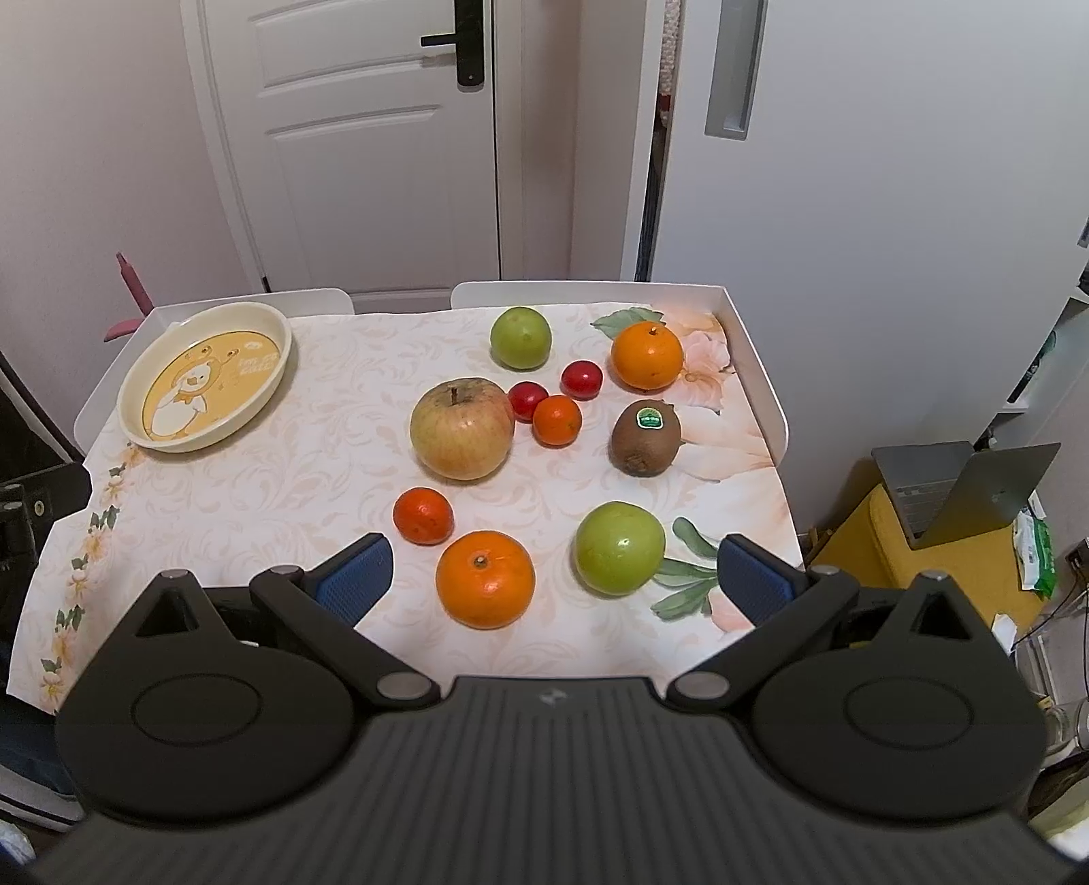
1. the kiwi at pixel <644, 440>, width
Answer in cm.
Maybe 4.8 cm.
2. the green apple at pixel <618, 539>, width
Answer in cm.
Maybe 5.3 cm.
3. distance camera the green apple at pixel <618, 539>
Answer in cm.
I'd estimate 28.3 cm.
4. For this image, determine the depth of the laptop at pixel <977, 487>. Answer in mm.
563 mm, roughly.
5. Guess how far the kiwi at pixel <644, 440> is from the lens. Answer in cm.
Close to 34.8 cm.
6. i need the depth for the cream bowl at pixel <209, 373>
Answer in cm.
Maybe 42.9 cm.
